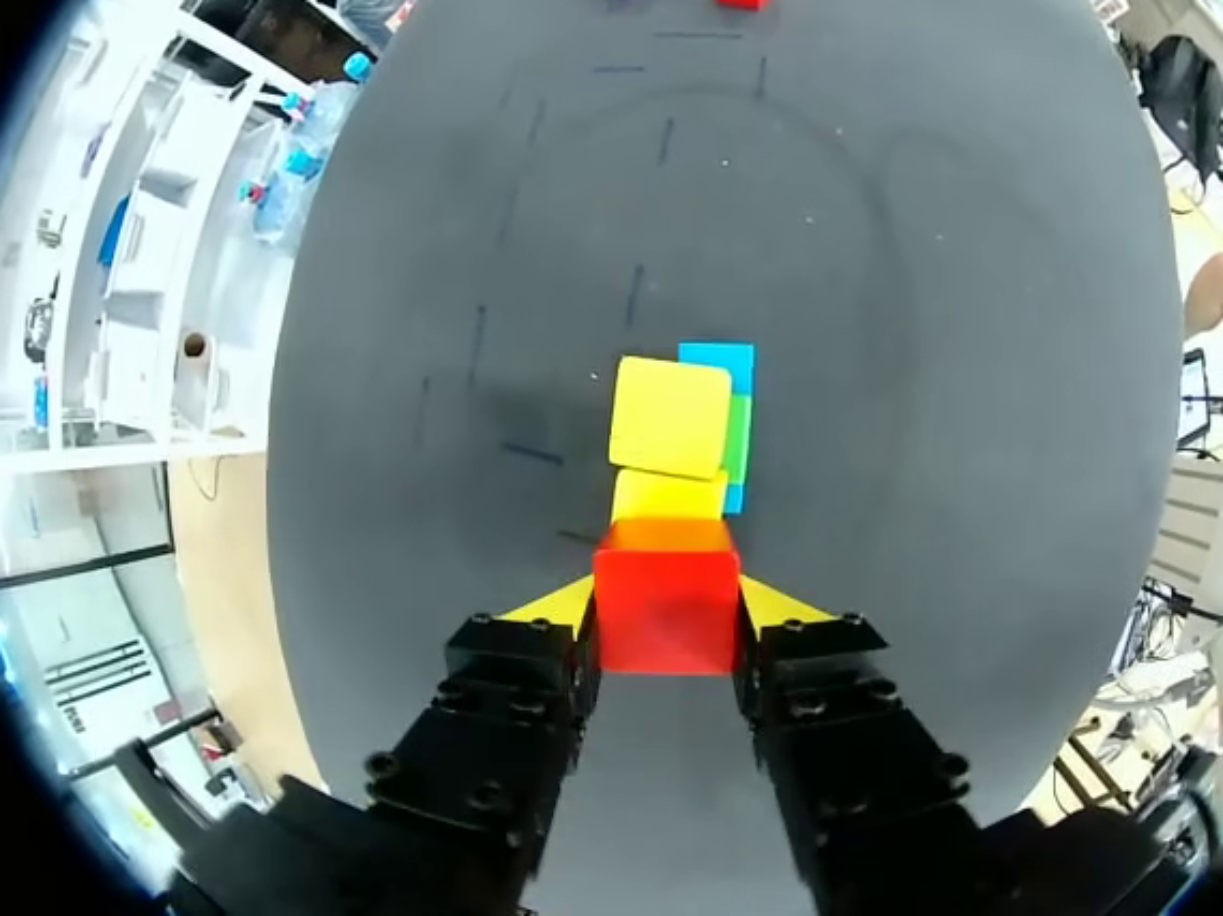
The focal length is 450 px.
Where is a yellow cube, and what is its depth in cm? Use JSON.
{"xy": [670, 417], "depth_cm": 12.4}
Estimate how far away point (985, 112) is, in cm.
18.0
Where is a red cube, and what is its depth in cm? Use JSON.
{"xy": [666, 571], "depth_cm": 9.5}
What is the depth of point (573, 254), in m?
0.222
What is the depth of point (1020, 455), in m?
0.183
